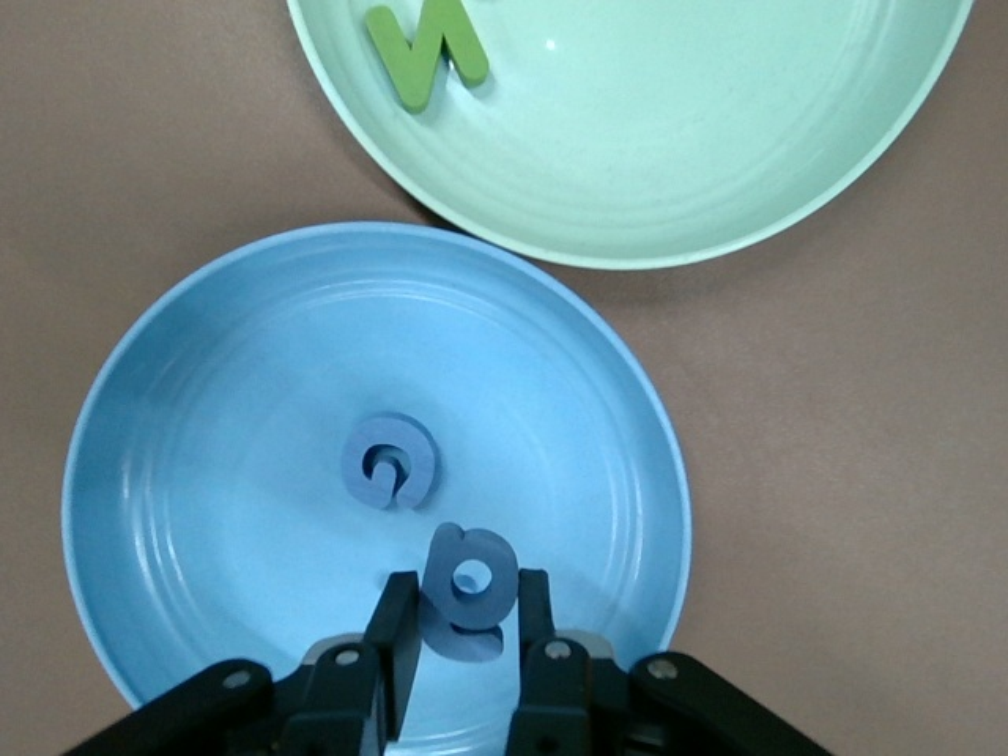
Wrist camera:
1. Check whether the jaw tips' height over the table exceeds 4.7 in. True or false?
False
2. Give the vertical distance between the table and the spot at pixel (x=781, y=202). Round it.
1 in
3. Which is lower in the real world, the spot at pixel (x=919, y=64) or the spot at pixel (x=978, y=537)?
The spot at pixel (x=978, y=537)
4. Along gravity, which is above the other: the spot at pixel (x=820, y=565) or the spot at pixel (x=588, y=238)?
The spot at pixel (x=588, y=238)
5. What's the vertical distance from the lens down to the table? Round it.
8 in
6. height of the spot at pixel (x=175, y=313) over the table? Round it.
1 in
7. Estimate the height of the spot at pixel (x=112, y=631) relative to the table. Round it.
1 in
